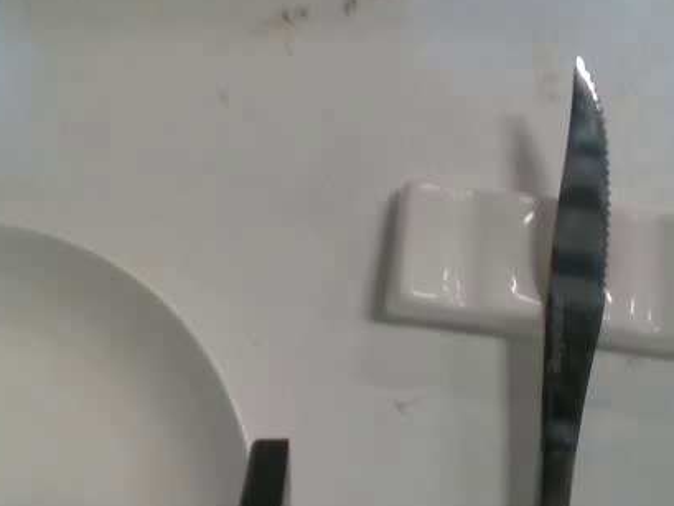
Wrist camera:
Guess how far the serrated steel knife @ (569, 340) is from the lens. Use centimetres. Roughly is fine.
29 cm.
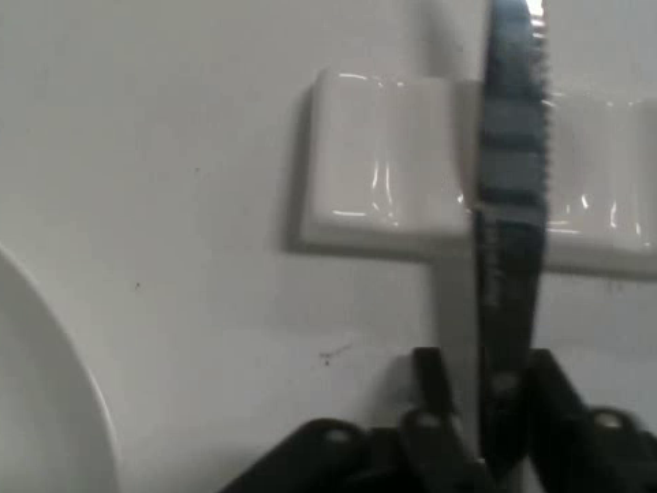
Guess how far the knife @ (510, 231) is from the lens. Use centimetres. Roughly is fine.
18 cm.
